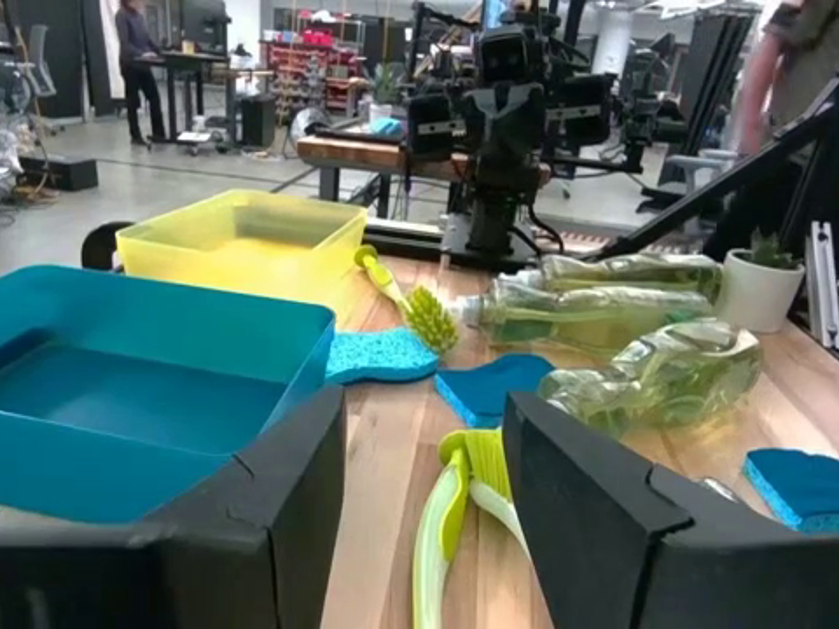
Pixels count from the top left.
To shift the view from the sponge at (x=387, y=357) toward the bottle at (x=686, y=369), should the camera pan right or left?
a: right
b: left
a
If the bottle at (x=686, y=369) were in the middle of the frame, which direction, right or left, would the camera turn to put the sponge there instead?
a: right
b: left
b
